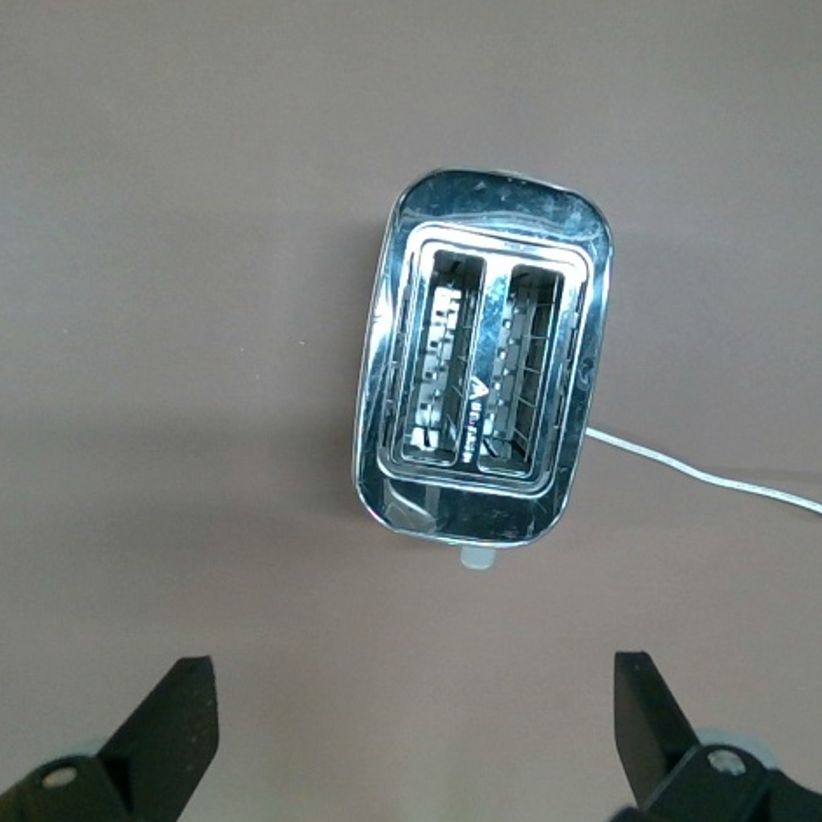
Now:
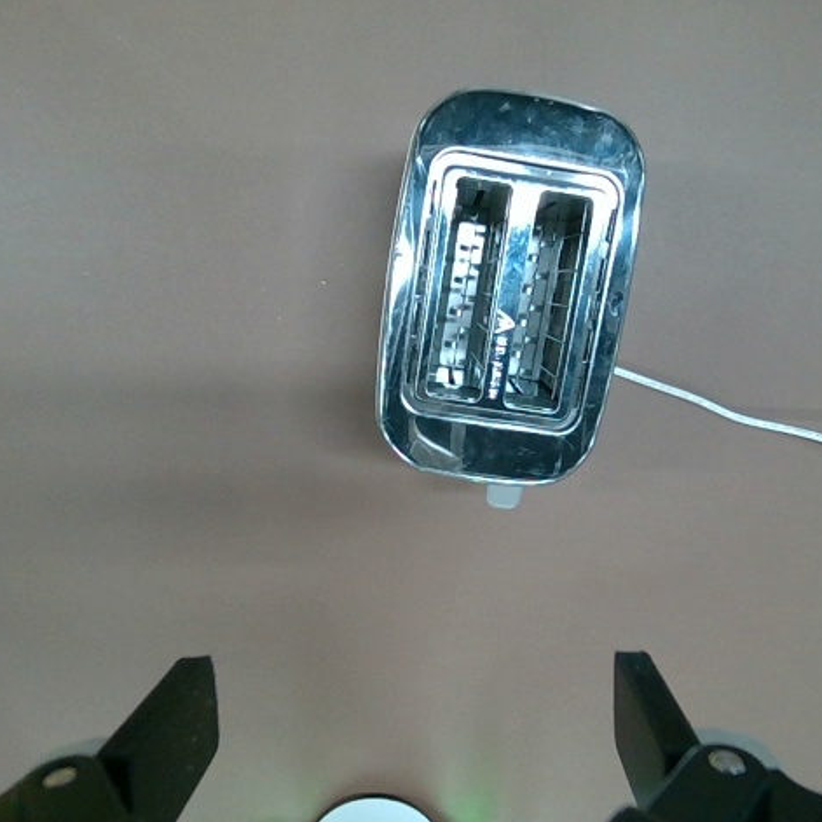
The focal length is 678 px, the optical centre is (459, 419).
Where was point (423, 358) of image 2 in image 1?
[399, 420]
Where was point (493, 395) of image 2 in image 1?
[467, 459]
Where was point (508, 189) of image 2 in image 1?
[483, 261]
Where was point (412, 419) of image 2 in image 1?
[388, 482]
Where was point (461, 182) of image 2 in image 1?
[438, 254]
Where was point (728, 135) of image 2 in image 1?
[691, 209]
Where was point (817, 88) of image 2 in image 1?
[773, 168]
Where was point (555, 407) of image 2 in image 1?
[528, 470]
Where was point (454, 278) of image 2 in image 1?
[430, 341]
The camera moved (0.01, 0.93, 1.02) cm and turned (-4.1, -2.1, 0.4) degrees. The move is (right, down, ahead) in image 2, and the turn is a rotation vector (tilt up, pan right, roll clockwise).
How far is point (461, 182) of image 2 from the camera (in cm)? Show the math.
Same point in image 1: (438, 254)
Lens distortion: small
With the camera's turn undone = (438, 254) rotated by (4.1, 2.1, -0.4) degrees = (461, 202)
Disparity in y = 202 - 182 = 20 px
Pixels from centre = 202 - 419 = -217 px
Depth = (focal length × move down - pixels from centre × move ahead) / disparity = (678 × 0.93 - (-217) × 1.02) / 20 = (630.54 - (-221.34)) / 20 = 851.88 / 20 = 42.6 cm
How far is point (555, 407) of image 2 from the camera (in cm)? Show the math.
Same point in image 1: (528, 470)
Lens distortion: small
With the camera's turn undone = (528, 470) rotated by (4.1, 2.1, -0.4) degrees = (553, 421)
Disparity in y = 421 - 407 = 14 px
Pixels from centre = 421 - 419 = 2 px
Depth = (focal length × move down - pixels from centre × move ahead) / disparity = (678 × 0.93 - 2 × 1.02) / 14 = (630.54 - 2.04) / 14 = 628.5 / 14 = 44.9 cm
